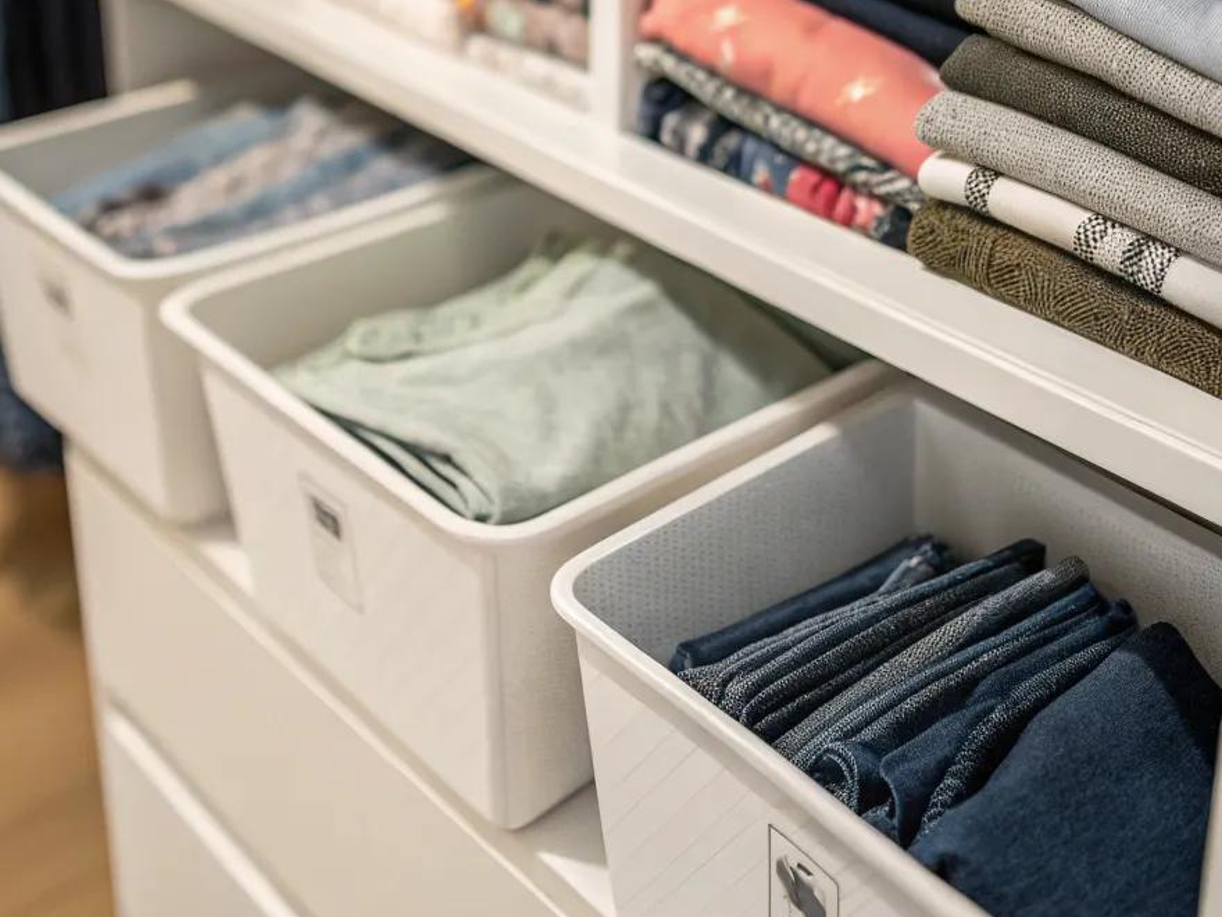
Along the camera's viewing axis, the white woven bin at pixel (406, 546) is 1.41 metres out.
